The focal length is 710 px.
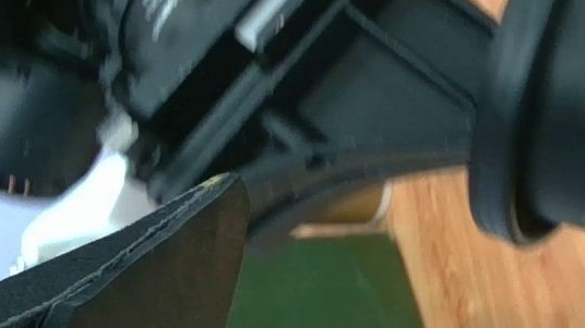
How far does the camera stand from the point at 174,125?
8.26 inches

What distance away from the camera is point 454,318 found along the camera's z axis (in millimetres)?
590

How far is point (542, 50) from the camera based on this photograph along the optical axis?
124 mm

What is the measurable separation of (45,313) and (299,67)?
12.7cm

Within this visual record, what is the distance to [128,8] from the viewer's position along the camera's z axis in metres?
0.234

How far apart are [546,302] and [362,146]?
0.363 m

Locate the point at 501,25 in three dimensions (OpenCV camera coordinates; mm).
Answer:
(39, -26, 127)

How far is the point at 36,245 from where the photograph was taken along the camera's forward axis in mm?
233

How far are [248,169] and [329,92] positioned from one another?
32 millimetres

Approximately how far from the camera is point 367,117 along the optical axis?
20.2 cm

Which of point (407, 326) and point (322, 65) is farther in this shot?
point (407, 326)

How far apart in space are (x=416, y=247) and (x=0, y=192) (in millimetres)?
438

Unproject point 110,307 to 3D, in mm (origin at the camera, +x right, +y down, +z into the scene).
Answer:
(-21, 17, 94)

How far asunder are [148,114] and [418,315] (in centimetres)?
47.3

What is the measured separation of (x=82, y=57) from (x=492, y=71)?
0.582 feet

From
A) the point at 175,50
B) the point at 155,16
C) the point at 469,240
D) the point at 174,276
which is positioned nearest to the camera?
the point at 174,276

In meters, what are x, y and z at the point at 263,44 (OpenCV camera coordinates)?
(-0.007, -0.033, 0.197)

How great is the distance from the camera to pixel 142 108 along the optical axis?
0.669 feet

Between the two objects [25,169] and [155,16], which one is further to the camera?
[25,169]

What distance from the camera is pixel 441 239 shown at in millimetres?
622

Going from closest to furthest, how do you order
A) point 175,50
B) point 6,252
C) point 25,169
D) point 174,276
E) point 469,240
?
point 174,276 → point 175,50 → point 25,169 → point 469,240 → point 6,252

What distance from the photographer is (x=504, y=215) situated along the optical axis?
0.143 meters

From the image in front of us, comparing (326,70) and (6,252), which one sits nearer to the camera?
(326,70)
